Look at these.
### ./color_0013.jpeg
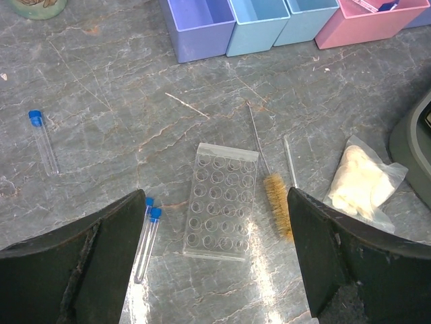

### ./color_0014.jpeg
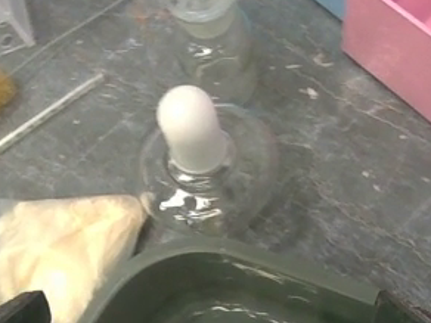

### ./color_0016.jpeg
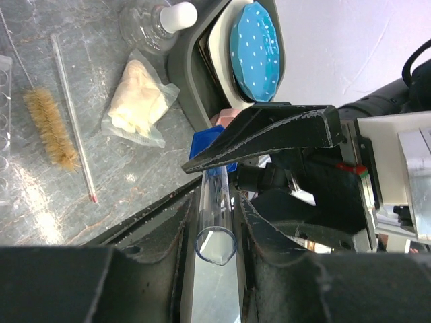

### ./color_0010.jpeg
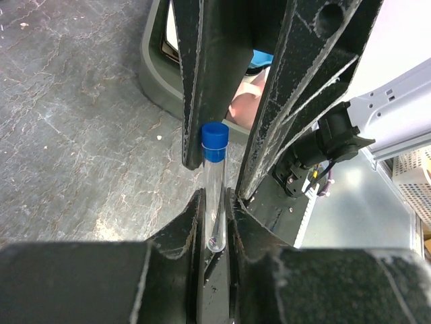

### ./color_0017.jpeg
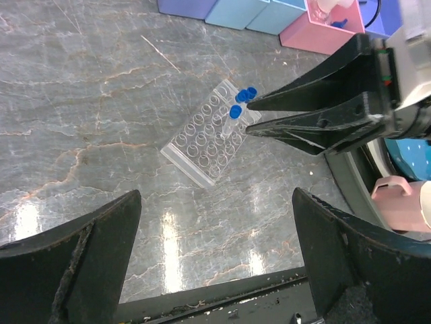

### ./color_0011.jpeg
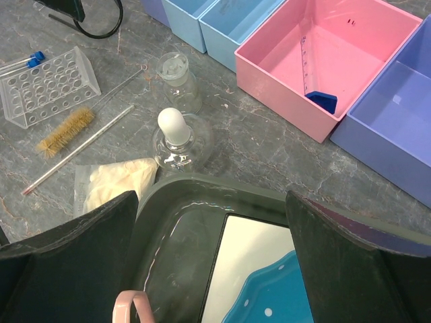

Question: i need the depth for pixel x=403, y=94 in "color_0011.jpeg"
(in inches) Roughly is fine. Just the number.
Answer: 14

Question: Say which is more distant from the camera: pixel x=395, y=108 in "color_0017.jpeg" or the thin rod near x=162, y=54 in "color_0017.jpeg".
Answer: thin rod near x=162, y=54 in "color_0017.jpeg"

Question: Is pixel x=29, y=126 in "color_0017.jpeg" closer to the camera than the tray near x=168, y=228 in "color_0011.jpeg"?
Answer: yes

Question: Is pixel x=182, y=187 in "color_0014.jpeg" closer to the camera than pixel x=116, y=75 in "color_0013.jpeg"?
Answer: yes

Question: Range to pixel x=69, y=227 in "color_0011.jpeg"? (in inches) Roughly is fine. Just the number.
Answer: 4

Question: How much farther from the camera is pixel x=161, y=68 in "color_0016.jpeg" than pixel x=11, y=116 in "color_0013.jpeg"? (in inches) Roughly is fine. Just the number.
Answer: 4

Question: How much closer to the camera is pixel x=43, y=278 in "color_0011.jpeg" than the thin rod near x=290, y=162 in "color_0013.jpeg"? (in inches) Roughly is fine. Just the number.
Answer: 12

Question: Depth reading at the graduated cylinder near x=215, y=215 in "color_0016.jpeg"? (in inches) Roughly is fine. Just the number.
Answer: 5

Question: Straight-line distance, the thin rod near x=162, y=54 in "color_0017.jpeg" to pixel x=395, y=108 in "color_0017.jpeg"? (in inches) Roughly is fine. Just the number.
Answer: 11

